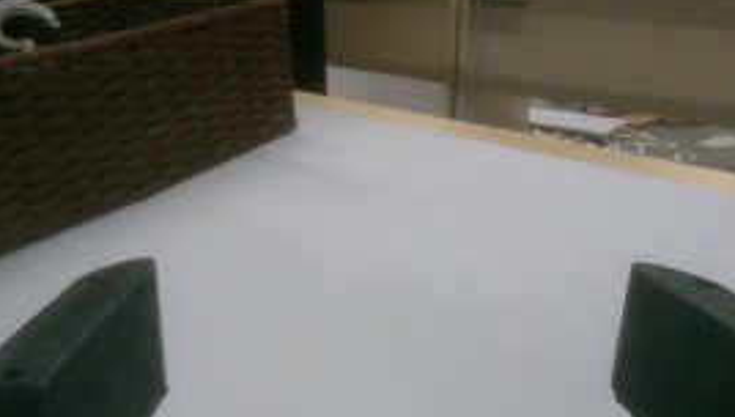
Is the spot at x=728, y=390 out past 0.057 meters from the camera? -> yes
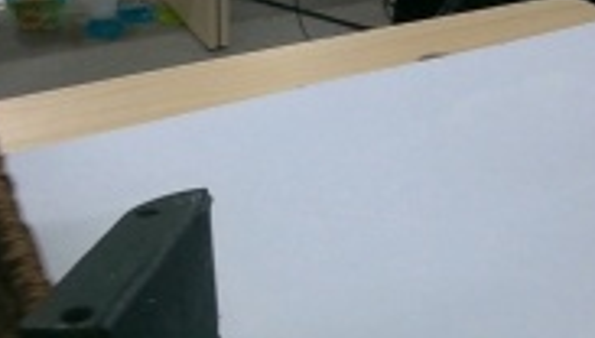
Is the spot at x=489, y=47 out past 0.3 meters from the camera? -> yes
